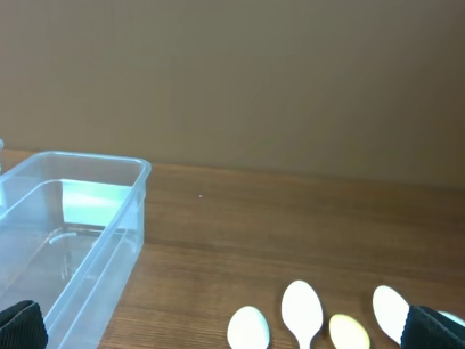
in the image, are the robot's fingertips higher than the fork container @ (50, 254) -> no
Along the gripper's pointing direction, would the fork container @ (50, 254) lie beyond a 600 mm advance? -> no
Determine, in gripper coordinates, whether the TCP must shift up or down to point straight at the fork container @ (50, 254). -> down
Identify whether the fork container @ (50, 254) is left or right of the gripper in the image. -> left
